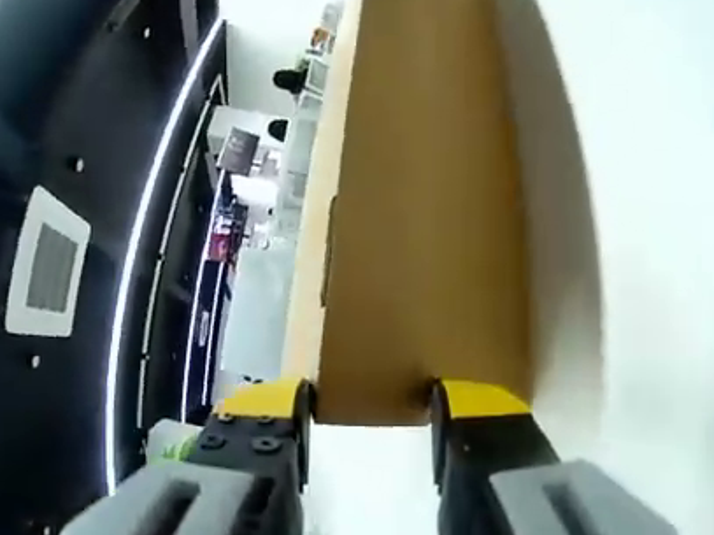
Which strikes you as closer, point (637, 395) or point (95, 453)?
point (637, 395)

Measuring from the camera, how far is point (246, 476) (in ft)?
0.219

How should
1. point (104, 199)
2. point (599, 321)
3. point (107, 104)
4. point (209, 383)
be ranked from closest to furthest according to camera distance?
1. point (599, 321)
2. point (107, 104)
3. point (104, 199)
4. point (209, 383)

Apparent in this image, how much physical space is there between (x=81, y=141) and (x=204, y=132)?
310.1 centimetres

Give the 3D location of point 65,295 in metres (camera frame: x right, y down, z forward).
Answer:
(-2.239, 0.301, 2.199)

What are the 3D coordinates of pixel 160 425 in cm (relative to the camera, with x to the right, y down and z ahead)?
(-298.1, 251.4, 473.6)

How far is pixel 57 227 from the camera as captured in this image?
6.462ft

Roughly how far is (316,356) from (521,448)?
0.069m

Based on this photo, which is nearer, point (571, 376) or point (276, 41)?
point (571, 376)

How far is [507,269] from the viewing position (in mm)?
147

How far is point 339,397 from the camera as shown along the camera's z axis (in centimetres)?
11.5

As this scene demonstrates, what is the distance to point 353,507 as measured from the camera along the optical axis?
363 millimetres

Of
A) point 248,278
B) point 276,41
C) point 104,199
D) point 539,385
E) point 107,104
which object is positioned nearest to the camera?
point 539,385

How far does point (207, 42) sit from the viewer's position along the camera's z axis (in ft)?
14.020

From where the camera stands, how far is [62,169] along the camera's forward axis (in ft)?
6.965

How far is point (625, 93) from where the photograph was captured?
0.343 feet

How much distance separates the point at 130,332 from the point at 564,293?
4.973m

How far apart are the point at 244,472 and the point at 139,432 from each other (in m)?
5.607

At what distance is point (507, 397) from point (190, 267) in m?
6.301

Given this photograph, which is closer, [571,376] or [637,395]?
[637,395]

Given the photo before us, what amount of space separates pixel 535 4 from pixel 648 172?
0.135m

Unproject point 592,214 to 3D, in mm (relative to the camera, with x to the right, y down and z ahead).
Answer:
(94, -18, 126)

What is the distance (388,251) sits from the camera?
0.129m
